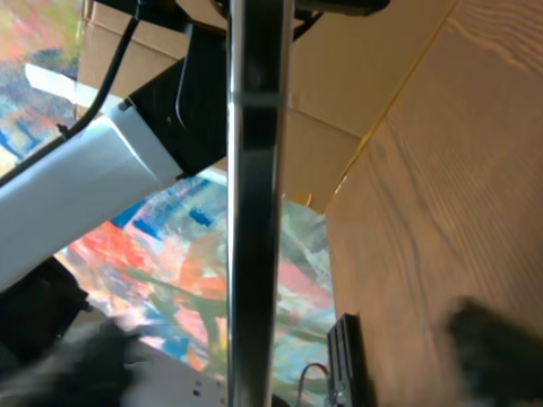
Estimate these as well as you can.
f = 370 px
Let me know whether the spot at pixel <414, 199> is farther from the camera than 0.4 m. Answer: yes
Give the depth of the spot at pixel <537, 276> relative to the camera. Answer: 0.299 m
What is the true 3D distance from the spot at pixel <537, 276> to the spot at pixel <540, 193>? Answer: 0.077 m
